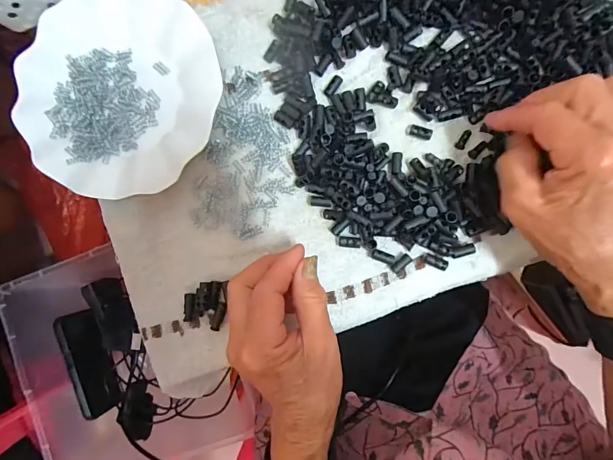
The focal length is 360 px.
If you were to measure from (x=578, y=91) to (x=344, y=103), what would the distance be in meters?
0.161

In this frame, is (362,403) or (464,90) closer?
(464,90)

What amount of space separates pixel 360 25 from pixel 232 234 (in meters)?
0.211

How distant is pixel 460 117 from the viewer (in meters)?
0.315

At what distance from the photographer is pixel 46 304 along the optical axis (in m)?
0.562

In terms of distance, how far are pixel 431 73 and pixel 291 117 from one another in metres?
0.122

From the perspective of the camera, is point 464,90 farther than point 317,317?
Yes

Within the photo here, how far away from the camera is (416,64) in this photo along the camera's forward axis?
313 millimetres

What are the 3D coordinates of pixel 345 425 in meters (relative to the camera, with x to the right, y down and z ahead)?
(0.038, 0.193, 0.357)

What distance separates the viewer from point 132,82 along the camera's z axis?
12.93 inches

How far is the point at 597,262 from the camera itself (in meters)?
0.224

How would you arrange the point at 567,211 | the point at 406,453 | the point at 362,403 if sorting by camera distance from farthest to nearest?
1. the point at 362,403
2. the point at 406,453
3. the point at 567,211

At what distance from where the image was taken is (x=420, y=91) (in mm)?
318

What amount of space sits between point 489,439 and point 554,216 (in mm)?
206

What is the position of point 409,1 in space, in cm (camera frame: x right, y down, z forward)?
(8.5, -18.8, 30.6)

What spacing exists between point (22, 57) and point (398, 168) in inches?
13.64

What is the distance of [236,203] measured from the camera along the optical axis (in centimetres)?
32.1

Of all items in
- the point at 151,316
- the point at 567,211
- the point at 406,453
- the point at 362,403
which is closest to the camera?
the point at 567,211

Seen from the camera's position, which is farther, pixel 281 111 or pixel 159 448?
pixel 159 448

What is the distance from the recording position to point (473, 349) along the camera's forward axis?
1.248ft

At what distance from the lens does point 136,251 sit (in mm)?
326

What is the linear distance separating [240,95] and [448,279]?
24.4 centimetres

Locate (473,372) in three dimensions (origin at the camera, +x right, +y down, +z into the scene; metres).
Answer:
(0.167, 0.142, 0.368)
